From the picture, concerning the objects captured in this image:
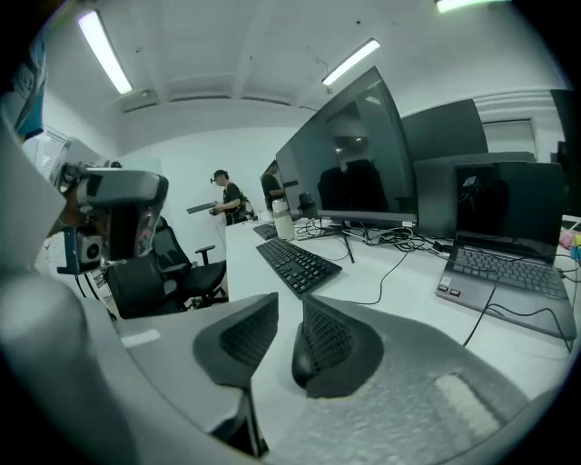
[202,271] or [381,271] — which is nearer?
[381,271]

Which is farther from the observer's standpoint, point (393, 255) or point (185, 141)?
point (185, 141)

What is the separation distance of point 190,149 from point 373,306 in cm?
285.9

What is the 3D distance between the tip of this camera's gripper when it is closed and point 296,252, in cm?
34.2

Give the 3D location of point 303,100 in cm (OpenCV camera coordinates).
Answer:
(28.6, -286.0, 243.4)

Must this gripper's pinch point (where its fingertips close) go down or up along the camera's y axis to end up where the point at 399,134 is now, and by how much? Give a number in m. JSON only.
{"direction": "up", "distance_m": 0.232}

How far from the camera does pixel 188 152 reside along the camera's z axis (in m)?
1.821

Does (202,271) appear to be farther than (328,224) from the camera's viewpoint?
Yes

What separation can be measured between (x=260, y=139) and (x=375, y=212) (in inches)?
108.06

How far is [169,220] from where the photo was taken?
1.780 metres

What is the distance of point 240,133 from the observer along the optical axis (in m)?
2.181

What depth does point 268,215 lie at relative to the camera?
141.6 centimetres

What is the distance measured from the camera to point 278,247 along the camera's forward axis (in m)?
0.544

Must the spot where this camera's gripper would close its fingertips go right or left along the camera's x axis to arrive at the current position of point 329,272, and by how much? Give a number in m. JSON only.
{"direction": "right", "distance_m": 0.093}

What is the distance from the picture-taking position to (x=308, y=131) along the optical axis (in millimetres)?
413

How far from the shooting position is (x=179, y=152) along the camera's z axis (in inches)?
68.95

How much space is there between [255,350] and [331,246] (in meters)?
0.457

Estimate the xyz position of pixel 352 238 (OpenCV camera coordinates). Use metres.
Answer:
(0.244, 0.044, 0.516)

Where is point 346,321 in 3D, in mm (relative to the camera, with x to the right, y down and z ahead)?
(30, 52, 64)

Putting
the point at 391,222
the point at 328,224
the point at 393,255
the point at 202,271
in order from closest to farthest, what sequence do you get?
the point at 391,222 < the point at 393,255 < the point at 328,224 < the point at 202,271

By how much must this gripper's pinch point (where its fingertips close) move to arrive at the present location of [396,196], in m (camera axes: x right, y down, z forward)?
(0.234, -0.119, 0.144)

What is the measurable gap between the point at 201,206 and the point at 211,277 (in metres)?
1.398

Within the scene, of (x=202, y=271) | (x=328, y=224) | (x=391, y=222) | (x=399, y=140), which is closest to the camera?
(x=399, y=140)

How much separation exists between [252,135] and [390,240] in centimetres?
280.6

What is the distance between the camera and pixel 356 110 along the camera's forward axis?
0.801 ft

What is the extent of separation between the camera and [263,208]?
2.460 metres

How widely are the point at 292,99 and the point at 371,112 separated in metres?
3.570
